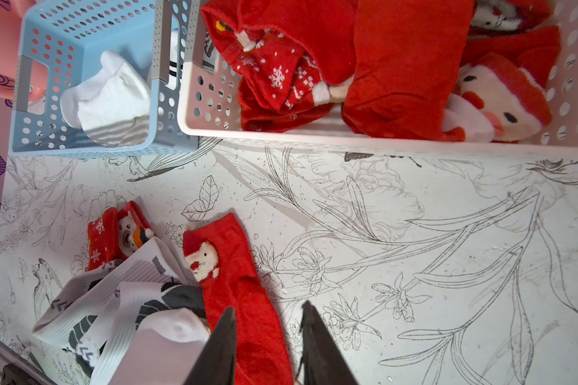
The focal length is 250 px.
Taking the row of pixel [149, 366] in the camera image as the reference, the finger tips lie above it.
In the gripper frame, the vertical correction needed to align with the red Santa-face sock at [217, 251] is 11.8cm down.
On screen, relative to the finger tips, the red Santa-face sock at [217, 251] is higher.
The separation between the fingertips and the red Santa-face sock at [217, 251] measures 21.6cm.
